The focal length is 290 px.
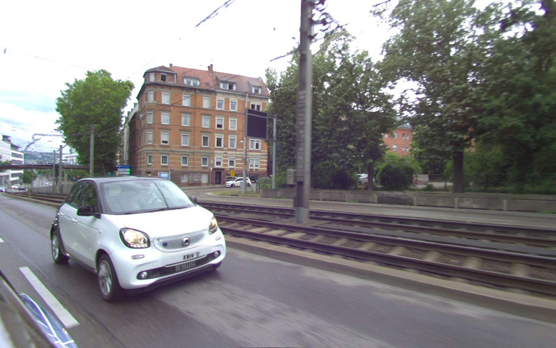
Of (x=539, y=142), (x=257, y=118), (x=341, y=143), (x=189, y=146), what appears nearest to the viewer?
(x=539, y=142)

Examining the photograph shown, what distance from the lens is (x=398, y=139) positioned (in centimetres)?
6804

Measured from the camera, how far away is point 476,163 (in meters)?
22.2

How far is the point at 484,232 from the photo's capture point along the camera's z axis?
7.00 m

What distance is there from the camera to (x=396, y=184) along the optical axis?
2473 centimetres

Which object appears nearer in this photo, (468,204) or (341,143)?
(468,204)

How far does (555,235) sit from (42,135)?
131 ft

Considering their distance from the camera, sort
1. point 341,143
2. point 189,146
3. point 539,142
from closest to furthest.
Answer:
1. point 539,142
2. point 341,143
3. point 189,146

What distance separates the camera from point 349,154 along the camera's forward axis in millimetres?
21425

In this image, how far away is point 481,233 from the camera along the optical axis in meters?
7.06

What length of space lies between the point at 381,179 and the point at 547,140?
13.4 m

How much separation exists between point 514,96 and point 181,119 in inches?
1782

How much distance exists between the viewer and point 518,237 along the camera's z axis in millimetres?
6622

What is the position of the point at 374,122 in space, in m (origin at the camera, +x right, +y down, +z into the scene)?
(7.63, -3.70, 21.83)

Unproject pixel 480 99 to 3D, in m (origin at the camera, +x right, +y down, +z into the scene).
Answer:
(10.86, -3.74, 15.16)

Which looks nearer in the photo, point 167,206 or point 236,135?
point 167,206

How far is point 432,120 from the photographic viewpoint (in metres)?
17.3

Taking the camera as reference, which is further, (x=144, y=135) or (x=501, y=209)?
(x=144, y=135)

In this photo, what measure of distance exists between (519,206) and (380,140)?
9504mm

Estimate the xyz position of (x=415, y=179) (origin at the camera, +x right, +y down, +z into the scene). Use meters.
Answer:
(11.60, 0.55, 23.63)

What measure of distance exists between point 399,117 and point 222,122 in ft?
119

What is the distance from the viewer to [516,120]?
1358cm

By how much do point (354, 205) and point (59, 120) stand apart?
2294 inches
